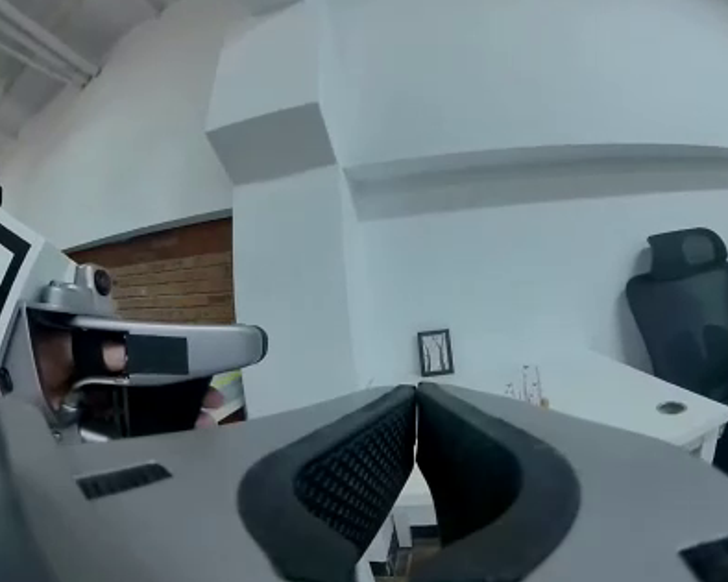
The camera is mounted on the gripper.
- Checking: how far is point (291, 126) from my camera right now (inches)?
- 29.7 inches
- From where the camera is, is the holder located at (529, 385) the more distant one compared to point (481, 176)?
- no
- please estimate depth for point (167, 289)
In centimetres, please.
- 128.1 centimetres
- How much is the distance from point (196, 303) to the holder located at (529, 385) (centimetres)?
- 130.9 centimetres
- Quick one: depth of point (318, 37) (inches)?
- 27.4 inches
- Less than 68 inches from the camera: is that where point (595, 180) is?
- yes
